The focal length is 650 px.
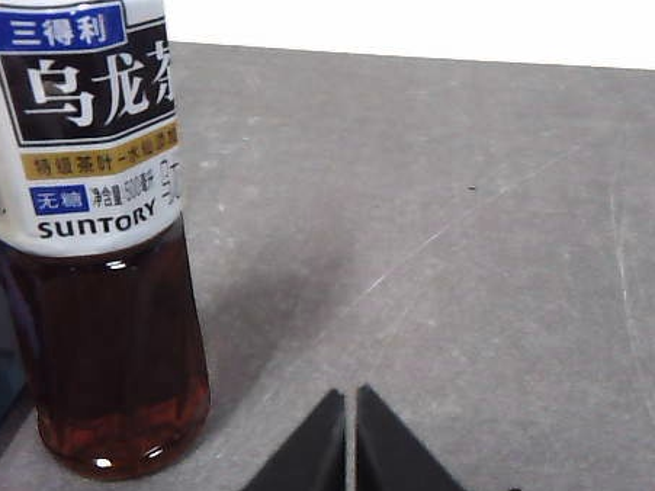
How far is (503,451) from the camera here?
26.0cm

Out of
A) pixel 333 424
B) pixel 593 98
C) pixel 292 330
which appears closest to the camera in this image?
pixel 333 424

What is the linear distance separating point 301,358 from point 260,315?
0.037 meters

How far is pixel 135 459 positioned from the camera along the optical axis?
0.241 metres

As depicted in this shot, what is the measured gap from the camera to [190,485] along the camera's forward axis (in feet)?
0.802

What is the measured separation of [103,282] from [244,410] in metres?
0.102

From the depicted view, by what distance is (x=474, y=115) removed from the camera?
559 millimetres

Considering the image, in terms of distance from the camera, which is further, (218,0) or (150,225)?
(218,0)

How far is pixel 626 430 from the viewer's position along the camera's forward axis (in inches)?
10.67

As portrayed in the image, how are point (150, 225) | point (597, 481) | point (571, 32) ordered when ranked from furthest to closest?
point (571, 32) → point (597, 481) → point (150, 225)

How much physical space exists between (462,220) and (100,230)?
27.0 cm

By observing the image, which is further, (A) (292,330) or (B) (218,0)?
(B) (218,0)

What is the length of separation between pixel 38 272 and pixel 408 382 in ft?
0.536

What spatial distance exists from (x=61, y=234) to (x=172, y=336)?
0.183 ft

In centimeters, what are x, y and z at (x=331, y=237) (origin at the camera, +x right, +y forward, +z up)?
(0.3, 39.0, 0.5)

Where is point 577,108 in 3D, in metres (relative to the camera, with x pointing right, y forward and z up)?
(0.223, 0.581, 0.122)

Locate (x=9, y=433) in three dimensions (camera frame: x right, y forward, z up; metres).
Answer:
(-0.125, 0.263, -0.074)

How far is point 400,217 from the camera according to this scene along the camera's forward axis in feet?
1.352

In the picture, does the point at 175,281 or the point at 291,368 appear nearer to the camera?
the point at 175,281

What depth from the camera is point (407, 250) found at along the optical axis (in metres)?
0.381

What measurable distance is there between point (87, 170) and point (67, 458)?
12.0 cm

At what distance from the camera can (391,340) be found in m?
0.314

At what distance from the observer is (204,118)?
0.535 m
